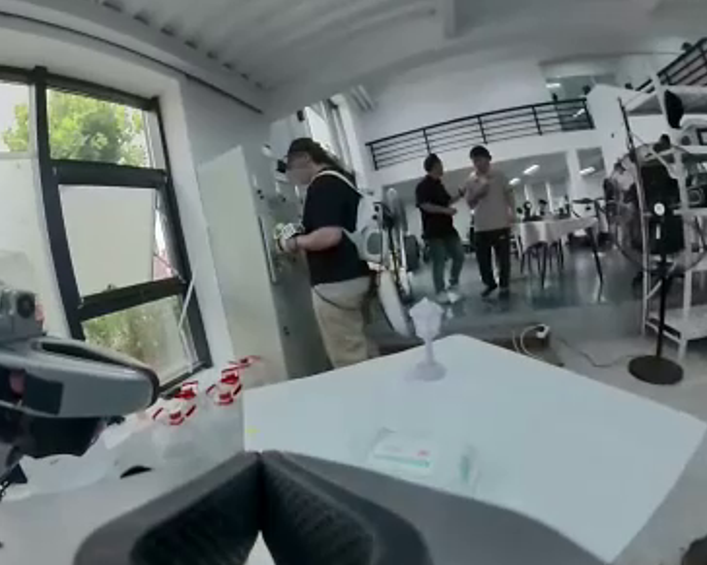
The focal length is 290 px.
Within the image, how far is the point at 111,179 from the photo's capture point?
54.62 inches

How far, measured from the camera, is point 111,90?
4.592ft

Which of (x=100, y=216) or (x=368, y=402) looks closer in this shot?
(x=368, y=402)

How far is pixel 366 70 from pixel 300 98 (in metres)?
0.708

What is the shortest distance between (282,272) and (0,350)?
1.819 m

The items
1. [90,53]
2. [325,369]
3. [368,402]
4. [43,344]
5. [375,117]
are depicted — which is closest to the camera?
[43,344]

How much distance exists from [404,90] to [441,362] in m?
7.510

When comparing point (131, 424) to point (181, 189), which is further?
point (181, 189)

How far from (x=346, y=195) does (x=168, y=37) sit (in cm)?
180.0

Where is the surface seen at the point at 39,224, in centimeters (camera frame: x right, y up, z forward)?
(-159.4, 36.0, 95.3)

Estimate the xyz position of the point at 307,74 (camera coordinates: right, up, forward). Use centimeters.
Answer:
(-33.3, 209.2, 263.7)

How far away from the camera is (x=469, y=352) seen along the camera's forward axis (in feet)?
2.703

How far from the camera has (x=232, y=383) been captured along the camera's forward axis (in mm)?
1429

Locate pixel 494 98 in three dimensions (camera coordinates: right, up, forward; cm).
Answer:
(332.4, 401.6, 610.2)

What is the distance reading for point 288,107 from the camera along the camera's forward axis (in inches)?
109.73

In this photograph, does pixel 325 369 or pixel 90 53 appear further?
pixel 325 369

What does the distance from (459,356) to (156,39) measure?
248.8 centimetres

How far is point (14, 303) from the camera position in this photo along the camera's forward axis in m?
0.109

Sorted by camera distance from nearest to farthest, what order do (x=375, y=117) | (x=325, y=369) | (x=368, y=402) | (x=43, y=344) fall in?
(x=43, y=344) < (x=368, y=402) < (x=325, y=369) < (x=375, y=117)

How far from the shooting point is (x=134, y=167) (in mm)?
1568

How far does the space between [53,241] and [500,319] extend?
359.0 centimetres

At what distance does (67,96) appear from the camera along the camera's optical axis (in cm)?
110.4

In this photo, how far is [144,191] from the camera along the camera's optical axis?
171.5 centimetres
